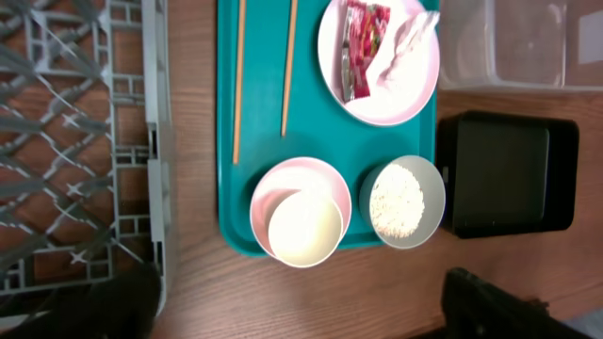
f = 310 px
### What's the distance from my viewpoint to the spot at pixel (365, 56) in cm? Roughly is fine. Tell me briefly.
39 centimetres or so.

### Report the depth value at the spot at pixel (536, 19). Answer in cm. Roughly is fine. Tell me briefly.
Around 52 centimetres.

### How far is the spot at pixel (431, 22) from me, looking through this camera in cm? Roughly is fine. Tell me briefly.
40 centimetres.

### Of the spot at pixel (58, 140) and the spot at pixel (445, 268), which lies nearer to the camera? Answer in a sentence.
I'd say the spot at pixel (58, 140).

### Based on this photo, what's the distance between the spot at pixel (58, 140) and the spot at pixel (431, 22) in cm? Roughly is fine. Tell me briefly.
About 45 centimetres.

